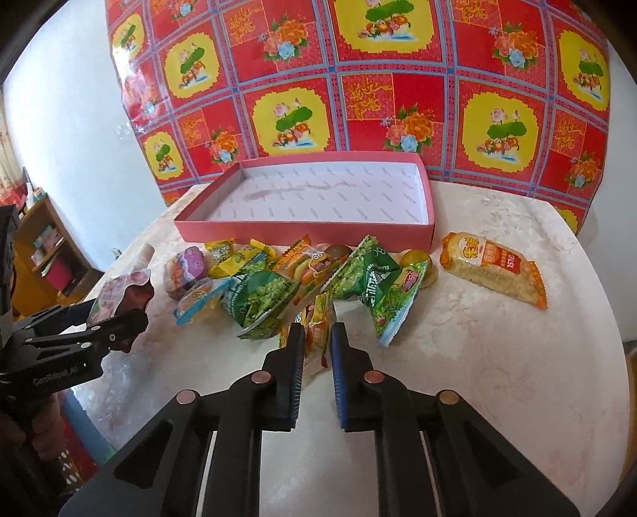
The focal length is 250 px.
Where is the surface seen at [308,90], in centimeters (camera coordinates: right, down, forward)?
(-1.4, -23.0, 26.0)

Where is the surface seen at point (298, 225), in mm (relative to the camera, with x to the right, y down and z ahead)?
(-18, -35, 206)

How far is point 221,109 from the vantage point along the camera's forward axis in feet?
0.990

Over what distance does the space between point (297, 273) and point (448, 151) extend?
0.259m

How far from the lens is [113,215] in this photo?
63.1 cm

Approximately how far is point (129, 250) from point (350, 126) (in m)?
0.361

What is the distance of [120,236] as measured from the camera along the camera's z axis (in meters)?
0.713

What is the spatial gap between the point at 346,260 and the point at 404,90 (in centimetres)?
23.3

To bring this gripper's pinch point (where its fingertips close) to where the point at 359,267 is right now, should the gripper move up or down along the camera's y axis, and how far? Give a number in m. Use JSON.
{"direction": "up", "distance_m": 0.036}

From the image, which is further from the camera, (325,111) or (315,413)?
(325,111)

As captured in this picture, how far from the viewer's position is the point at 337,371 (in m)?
0.083

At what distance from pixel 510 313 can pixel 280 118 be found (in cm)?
35.3

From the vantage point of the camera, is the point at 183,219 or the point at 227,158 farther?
the point at 227,158

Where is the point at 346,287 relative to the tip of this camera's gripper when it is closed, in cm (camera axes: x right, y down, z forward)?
(1.7, -2.3, 3.1)

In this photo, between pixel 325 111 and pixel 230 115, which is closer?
pixel 325 111

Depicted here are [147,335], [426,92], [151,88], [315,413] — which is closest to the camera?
[315,413]

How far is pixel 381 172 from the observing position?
313mm

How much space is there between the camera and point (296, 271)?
0.177 metres

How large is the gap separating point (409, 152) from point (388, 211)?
0.363ft

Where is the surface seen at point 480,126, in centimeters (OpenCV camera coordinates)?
(20.3, -17.7, 21.9)

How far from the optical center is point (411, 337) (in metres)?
0.147

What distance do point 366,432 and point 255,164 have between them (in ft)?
1.238

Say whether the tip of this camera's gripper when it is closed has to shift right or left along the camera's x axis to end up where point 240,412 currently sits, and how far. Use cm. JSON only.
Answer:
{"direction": "left", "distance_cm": 2.4}

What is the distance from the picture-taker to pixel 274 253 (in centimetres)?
21.6

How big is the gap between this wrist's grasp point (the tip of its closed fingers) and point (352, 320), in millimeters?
40

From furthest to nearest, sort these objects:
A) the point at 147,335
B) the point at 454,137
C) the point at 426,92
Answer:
the point at 454,137, the point at 426,92, the point at 147,335

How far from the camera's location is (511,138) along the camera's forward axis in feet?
0.686
